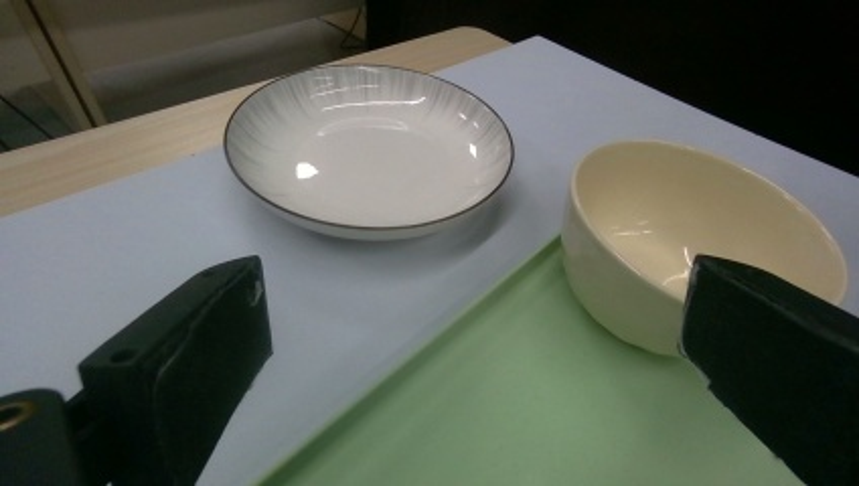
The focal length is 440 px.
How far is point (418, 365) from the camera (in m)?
0.19
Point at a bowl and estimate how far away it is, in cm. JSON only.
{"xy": [699, 244], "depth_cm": 24.6}
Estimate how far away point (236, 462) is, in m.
0.17
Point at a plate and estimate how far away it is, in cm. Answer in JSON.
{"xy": [369, 146], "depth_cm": 30.7}
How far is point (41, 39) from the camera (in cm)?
103.9
